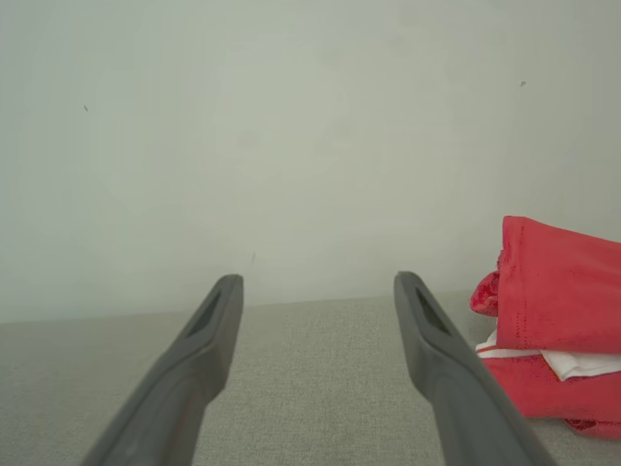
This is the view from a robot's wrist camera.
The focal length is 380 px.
**Range to point (582, 300), in inches?**
9.4 inches

**Range to point (609, 227), in inches?**
20.5 inches

**Range to point (388, 399), in inches?**
10.5 inches

**Range to point (507, 179), in inches?**
20.5 inches

**Range to point (173, 143), in inches?**
22.4 inches

